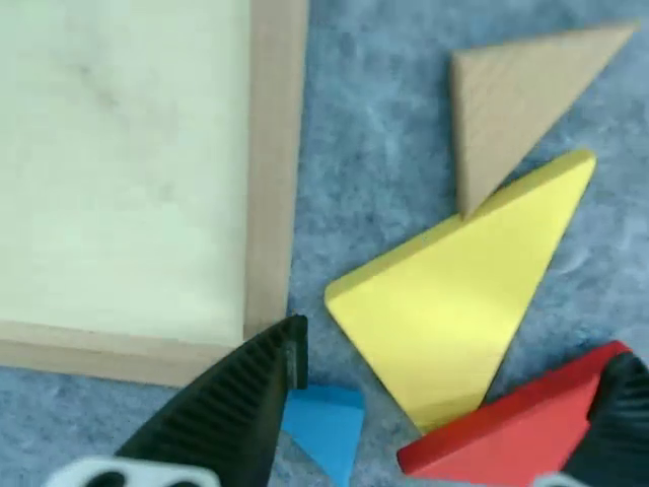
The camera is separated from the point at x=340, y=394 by 5 in.
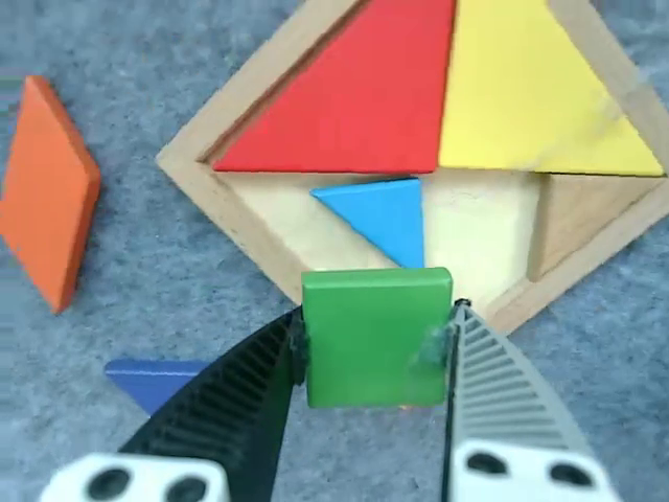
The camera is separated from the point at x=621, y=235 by 6 in.
